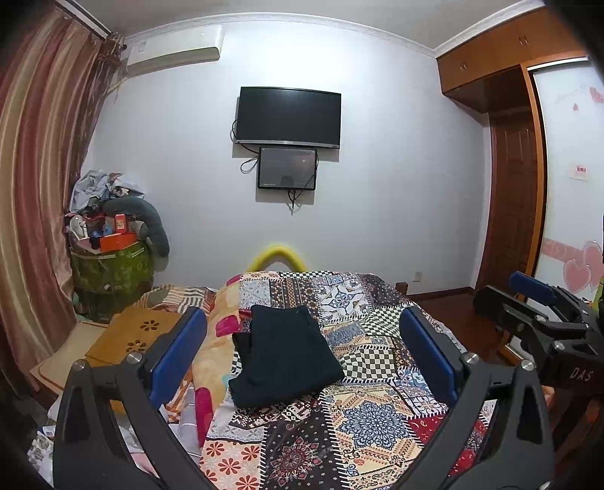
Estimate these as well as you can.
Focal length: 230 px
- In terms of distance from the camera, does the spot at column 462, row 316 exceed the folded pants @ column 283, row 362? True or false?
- True
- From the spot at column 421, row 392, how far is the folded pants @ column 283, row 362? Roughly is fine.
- 1 ft
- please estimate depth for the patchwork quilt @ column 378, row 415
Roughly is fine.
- 1 ft
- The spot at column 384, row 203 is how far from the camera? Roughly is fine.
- 6 ft
